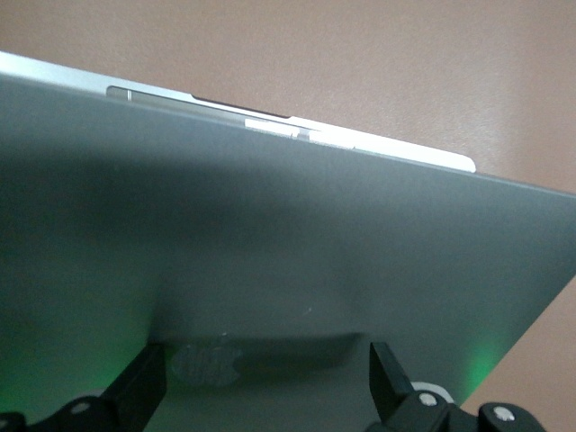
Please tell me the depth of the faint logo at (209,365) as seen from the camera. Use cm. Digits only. 14.0
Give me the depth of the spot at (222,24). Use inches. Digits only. 7.3
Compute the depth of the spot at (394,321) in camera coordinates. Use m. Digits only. 0.141
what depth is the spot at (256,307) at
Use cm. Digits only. 12.4
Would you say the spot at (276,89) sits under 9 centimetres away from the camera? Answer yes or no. No
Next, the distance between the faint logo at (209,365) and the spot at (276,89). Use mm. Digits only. 146
